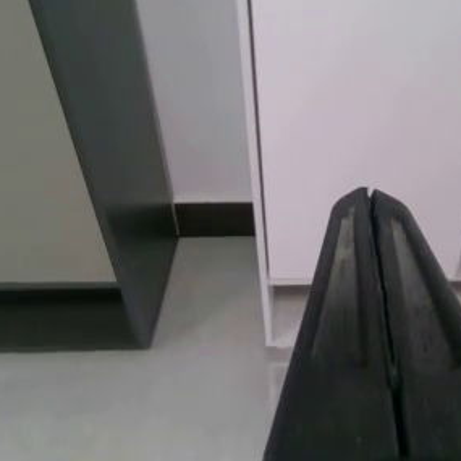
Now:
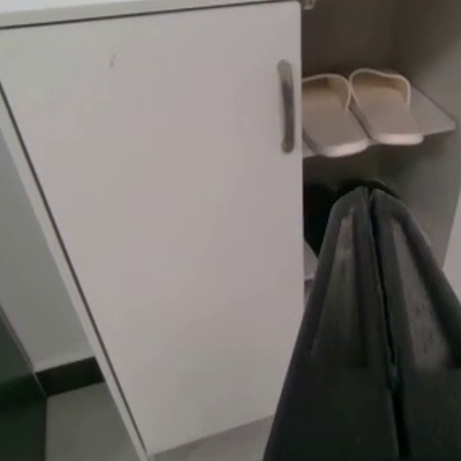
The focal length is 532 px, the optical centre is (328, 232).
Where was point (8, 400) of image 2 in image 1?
[147, 206]
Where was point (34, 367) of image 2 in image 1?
[174, 199]
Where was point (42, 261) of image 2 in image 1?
[211, 73]
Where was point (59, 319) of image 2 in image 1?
[210, 150]
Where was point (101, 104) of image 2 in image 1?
out of view
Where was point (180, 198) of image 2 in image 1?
out of view
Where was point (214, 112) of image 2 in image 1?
out of view
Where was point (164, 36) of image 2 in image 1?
out of view
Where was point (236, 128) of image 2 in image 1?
out of view
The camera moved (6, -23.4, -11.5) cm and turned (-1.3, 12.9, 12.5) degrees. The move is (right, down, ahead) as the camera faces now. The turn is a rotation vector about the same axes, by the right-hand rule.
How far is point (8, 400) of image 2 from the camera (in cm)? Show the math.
Same point in image 1: (147, 206)
Lens distortion: small
With the camera's turn undone = (147, 206) rotated by (1.3, -12.9, -12.5) degrees = (-3, 249)
Parallax in y = 249 - 400 = -151 px
Pixels from centre = 249 - 232 = 17 px
Depth = (focal length * move down - pixels from centre * move ahead) / parallax = (532 * (-23.4) - 17 * (-11.5)) / (-151) = (-12448.8 - (-195.5)) / (-151) = -12253.3 / (-151) = 81.1 cm
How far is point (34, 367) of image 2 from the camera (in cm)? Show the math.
Same point in image 1: (174, 199)
Lens distortion: small
With the camera's turn undone = (174, 199) rotated by (1.3, -12.9, -12.5) degrees = (28, 235)
Parallax in y = 235 - 367 = -132 px
Pixels from centre = 235 - 232 = 3 px
Depth = (focal length * move down - pixels from centre * move ahead) / parallax = (532 * (-23.4) - 3 * (-11.5)) / (-132) = (-12448.8 - (-34.5)) / (-132) = -12414.3 / (-132) = 94.0 cm
